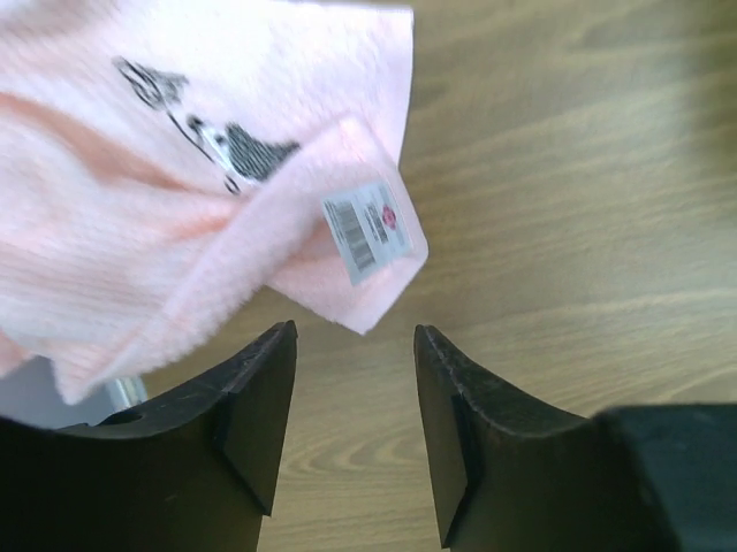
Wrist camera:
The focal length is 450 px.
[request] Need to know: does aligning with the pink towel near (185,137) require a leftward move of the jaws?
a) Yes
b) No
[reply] a) Yes
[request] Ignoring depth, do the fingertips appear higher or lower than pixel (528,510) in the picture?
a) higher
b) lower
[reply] a) higher
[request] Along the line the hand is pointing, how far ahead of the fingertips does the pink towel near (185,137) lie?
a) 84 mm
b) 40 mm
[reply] a) 84 mm
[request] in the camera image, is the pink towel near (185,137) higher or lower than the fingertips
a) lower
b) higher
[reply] b) higher
